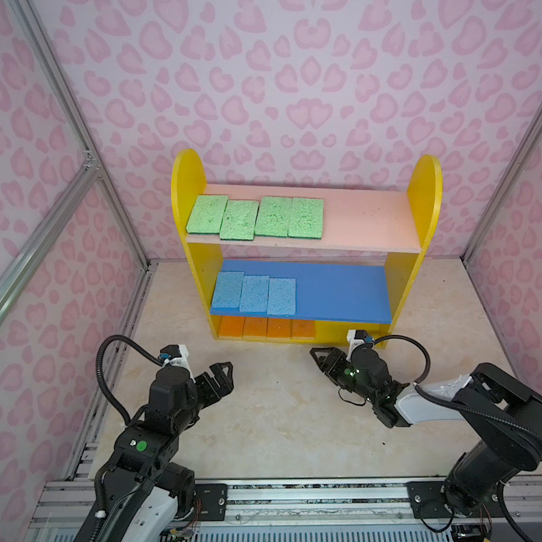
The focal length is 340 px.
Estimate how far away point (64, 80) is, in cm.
79.6
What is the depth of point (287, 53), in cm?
79.0
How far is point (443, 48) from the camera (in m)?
0.780
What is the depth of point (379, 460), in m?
0.809
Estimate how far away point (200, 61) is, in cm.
79.9
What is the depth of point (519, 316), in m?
1.007
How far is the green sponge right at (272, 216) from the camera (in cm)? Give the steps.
Edges: (255, 214), (290, 219)
Physical size ≈ 7.5 cm
Size in the image = sqrt((290 - 255)^2 + (219 - 214)^2) = 35 px
Depth = focal length * physical size / size in the image = 340 * 7.5 / 35 = 72.9 cm
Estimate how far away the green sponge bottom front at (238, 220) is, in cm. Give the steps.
Edges: (221, 220), (255, 220)
Physical size ≈ 7.1 cm
Size in the image = 255 - 221 = 34 px
Depth = focal length * physical size / size in the image = 340 * 7.1 / 34 = 71.0 cm
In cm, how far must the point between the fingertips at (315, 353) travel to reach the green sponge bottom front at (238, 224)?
39.9
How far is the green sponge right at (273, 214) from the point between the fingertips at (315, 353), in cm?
38.5
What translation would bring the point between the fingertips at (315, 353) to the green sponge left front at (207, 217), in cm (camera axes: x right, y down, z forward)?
-24.4, -32.3, -17.5
